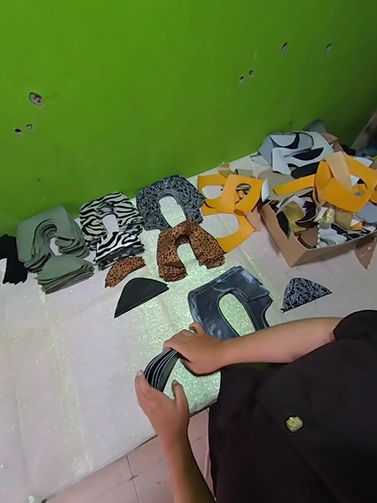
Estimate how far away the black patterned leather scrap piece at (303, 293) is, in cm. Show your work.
Edge pixels: (281, 311), (330, 291)
Actual size ≈ 13.9 cm
Size in pixels = √((330 − 281)² + (311 − 291)²) = 53 px
Focal length ≈ 230 px
Distance = focal length × actual size / size in pixels = 230 × 13.9 / 53 = 60.3 cm
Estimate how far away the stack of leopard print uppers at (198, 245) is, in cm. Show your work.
Edge pixels: (158, 273), (224, 251)
Actual size ≈ 19.0 cm
Size in pixels = √((224 − 158)² + (273 − 251)²) = 70 px
Distance = focal length × actual size / size in pixels = 230 × 19.0 / 70 = 62.4 cm
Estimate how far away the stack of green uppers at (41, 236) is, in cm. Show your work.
Edge pixels: (18, 257), (82, 232)
Actual size ≈ 18.9 cm
Size in pixels = √((82 − 18)² + (257 − 232)²) = 69 px
Distance = focal length × actual size / size in pixels = 230 × 18.9 / 69 = 63.0 cm
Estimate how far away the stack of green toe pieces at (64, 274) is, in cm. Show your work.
Edge pixels: (38, 284), (90, 262)
Actual size ≈ 14.5 cm
Size in pixels = √((90 − 38)² + (284 − 262)²) = 56 px
Distance = focal length × actual size / size in pixels = 230 × 14.5 / 56 = 59.6 cm
